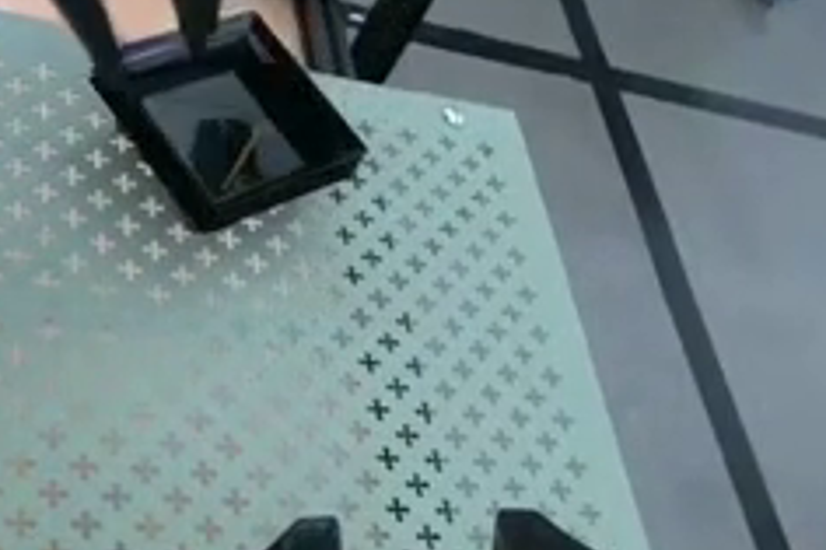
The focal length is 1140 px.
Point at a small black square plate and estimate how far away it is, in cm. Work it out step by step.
Location: (232, 124)
Endpoints: (167, 35), (288, 198)
Apparent size = √((288 − 167)² + (198 − 35)²) = 203 px
Physical size ≈ 6.5 cm
Distance from the camera = focal length × physical size ÷ apparent size = 1140 × 6.5 ÷ 203 = 36.5 cm
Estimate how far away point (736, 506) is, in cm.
179.1
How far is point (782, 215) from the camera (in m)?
2.260
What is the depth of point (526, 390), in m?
0.359
